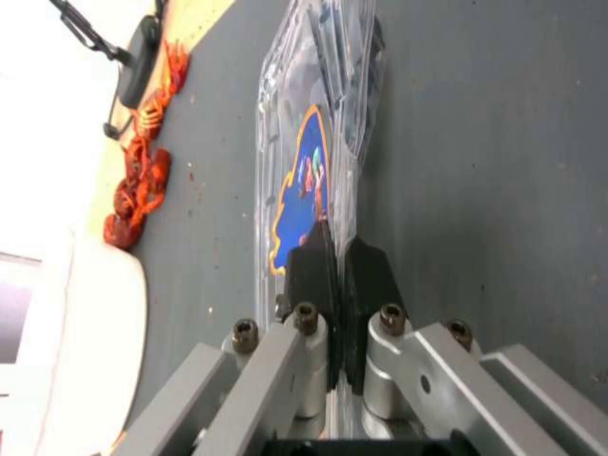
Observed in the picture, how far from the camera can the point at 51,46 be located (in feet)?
2.787

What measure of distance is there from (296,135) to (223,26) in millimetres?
299

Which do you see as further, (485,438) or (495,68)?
(495,68)

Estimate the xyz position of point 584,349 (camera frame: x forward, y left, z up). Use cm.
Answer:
(10.9, -9.9, -3.2)

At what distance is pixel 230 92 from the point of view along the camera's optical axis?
340 millimetres

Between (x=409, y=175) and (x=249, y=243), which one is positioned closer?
(x=409, y=175)

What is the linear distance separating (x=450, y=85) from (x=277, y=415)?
15.5cm

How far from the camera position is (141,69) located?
0.584m

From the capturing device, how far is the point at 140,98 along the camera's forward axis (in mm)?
600

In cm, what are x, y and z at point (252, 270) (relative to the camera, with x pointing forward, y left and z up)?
(25.0, 4.3, -2.4)

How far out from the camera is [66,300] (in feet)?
0.987

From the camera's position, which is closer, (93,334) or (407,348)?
(407,348)

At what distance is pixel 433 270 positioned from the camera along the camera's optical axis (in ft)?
0.495

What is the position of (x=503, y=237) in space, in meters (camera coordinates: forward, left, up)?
(0.133, -0.086, -0.002)

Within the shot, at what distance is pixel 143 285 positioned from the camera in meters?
0.391

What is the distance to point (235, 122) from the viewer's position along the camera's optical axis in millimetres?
318

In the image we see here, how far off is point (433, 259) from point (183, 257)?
275 mm

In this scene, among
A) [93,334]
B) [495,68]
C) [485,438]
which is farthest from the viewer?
[93,334]

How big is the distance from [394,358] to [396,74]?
0.147 meters

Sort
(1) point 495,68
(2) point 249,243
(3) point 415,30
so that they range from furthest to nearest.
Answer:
(2) point 249,243 > (3) point 415,30 > (1) point 495,68

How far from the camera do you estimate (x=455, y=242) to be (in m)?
0.147

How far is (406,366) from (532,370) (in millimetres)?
29

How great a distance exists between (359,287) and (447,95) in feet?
0.355
